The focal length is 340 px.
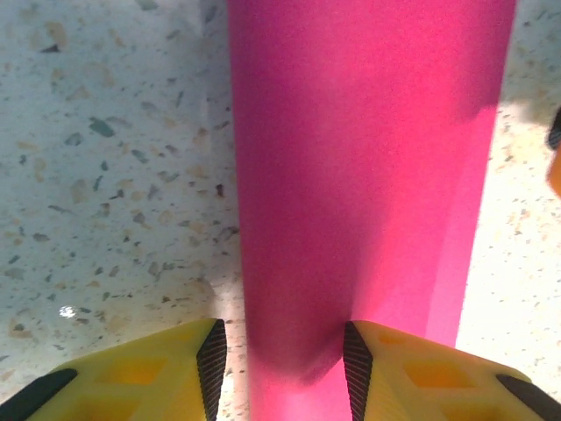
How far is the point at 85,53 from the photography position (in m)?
0.066

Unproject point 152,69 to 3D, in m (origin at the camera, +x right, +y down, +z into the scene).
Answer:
(-0.027, -0.029, 0.071)

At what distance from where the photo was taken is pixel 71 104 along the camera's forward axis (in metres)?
0.068

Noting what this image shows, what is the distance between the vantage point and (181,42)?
7.1 cm

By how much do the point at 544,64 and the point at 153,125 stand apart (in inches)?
4.89

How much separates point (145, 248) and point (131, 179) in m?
0.018

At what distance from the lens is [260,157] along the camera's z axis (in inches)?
3.17

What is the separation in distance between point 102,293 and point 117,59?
0.054 metres

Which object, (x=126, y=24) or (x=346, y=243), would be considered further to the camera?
(x=346, y=243)

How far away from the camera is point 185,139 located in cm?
7.8

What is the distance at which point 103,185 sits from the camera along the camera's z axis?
75 millimetres

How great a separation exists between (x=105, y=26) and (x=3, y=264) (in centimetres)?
5.5

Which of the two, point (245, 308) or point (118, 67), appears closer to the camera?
point (118, 67)

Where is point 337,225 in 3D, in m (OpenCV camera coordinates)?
(0.015, 0.004, 0.088)

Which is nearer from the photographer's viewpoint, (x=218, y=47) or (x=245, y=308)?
(x=218, y=47)

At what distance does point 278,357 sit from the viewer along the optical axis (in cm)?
10.0

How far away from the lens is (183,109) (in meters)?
0.076
